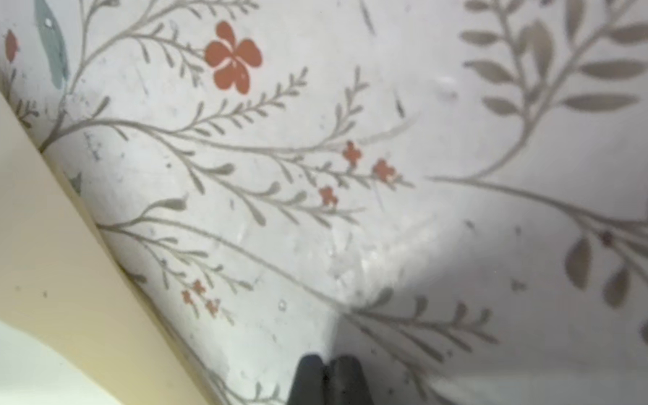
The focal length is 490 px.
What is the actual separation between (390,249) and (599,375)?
0.035 m

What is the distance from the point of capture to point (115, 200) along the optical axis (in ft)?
0.439

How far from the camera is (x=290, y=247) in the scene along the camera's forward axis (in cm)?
10.2

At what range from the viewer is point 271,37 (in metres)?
0.087

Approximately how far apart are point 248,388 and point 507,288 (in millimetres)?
72

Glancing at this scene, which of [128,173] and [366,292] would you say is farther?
[128,173]

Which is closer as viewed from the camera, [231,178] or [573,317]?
[573,317]

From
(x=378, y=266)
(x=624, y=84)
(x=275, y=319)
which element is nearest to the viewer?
(x=624, y=84)

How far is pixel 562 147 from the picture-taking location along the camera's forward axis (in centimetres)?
6.6

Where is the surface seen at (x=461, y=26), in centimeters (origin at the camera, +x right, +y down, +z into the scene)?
(2.0, -2.4, 6.8)

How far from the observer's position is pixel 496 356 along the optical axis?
0.083 meters

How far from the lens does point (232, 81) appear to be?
0.096 metres

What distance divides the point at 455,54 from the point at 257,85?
0.132 ft

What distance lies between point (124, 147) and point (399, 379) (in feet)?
0.273

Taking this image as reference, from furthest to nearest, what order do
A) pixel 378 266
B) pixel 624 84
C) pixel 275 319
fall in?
pixel 275 319
pixel 378 266
pixel 624 84

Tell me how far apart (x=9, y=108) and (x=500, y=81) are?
5.95 inches

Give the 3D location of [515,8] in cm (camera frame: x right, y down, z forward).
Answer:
(2.6, -2.5, 6.3)

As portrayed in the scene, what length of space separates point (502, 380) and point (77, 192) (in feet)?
0.397

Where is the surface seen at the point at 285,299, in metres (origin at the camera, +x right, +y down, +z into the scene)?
(-0.008, 0.018, 0.108)

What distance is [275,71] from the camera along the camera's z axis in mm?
89

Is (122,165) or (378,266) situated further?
(122,165)

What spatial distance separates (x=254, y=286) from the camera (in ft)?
0.367

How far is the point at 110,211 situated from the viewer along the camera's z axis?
13.7 centimetres
